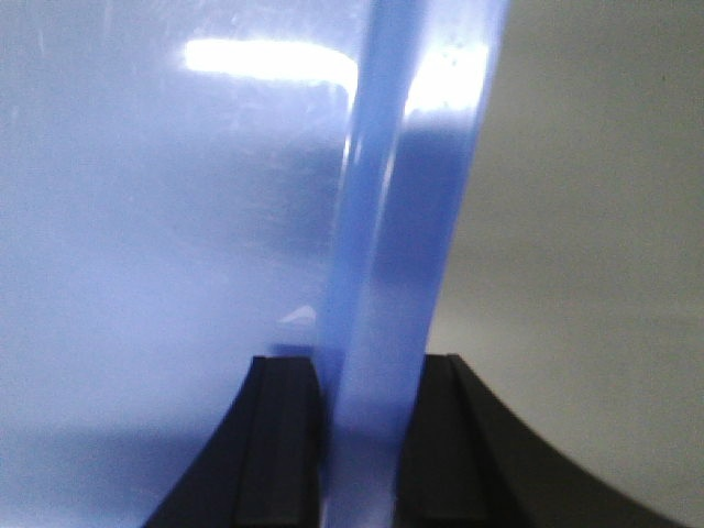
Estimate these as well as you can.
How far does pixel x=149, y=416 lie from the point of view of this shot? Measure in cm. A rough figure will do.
14 cm
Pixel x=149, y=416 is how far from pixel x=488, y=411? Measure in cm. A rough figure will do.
9 cm
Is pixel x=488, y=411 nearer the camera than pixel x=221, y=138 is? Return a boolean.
true
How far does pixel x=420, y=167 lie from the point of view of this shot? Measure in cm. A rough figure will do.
8 cm
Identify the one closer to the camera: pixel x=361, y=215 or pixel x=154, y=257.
pixel x=361, y=215
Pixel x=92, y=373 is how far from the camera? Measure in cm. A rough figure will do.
14 cm
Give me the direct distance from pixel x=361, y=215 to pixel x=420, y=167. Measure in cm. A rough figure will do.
3 cm
